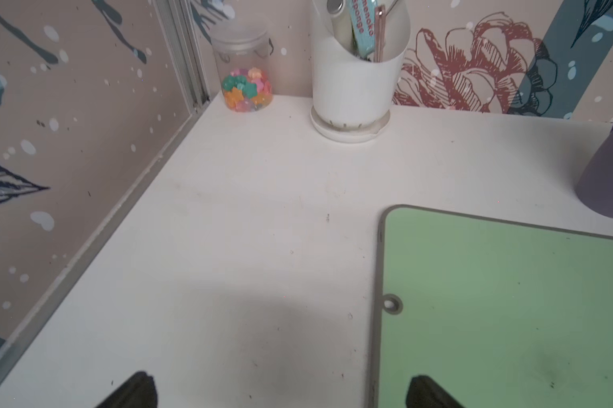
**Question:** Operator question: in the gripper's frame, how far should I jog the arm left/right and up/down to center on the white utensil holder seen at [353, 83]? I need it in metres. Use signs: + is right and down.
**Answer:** (0.084, -0.095)

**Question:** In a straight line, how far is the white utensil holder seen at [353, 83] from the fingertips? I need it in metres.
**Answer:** 0.337

